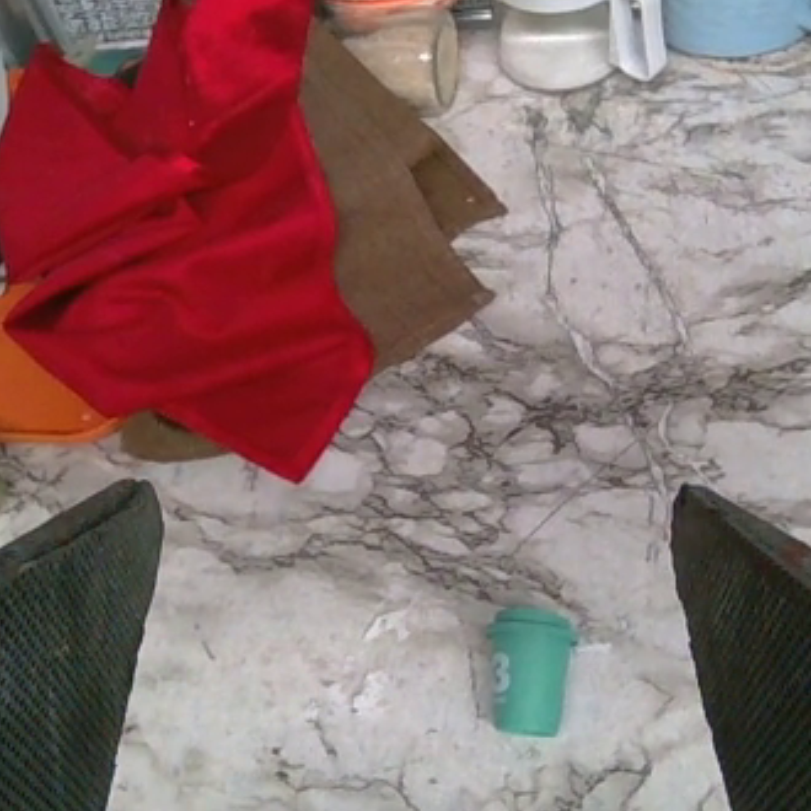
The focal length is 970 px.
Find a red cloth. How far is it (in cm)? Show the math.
Pixel: (168, 212)
Endpoints: (5, 260), (330, 207)
Size in pixels = sqrt((330 - 5)^2 + (260 - 207)^2) = 329 px
Real size ≈ 18.1 cm
Distance from the camera = focal length * real size / size in pixels = 970 * 18.1 / 329 = 53.4 cm
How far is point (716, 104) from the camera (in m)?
0.56
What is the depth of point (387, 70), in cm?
56.3
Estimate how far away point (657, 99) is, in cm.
57.5
